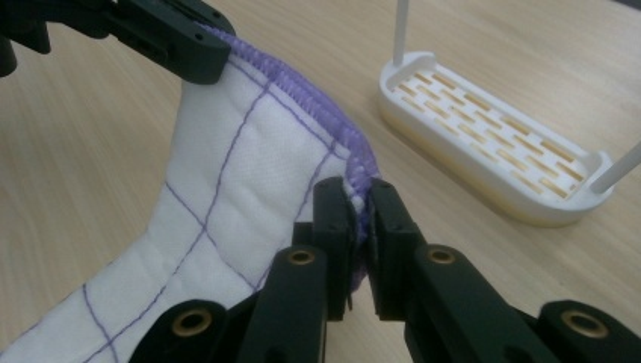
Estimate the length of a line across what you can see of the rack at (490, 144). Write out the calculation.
Real size ≈ 16.6 cm
Opposite edges: (388, 63), (607, 198)
Size in the image = √((607 - 388)² + (198 - 63)²) = 257 px
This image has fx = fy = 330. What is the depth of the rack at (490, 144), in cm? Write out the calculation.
Depth = focal length · real size / size in the image = 330 · 16.6 / 257 = 21.3 cm
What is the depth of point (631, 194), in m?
0.211
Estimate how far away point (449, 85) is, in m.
0.259
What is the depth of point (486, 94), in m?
0.248
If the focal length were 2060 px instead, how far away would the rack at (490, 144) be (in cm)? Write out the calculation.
Depth = focal length · real size / size in the image = 2060 · 16.6 / 257 = 133.1 cm
